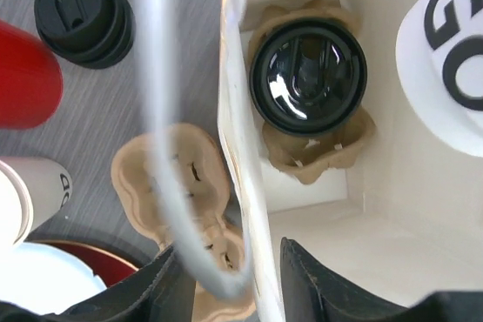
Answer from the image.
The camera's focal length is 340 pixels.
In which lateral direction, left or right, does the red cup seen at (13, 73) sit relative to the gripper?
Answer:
Left.
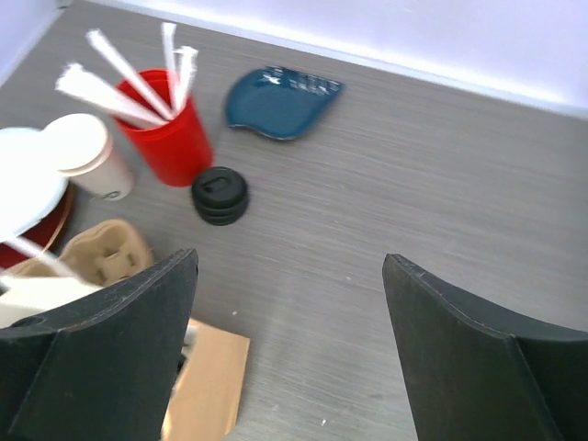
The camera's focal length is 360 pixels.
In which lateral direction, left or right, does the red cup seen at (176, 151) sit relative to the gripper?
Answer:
Left.
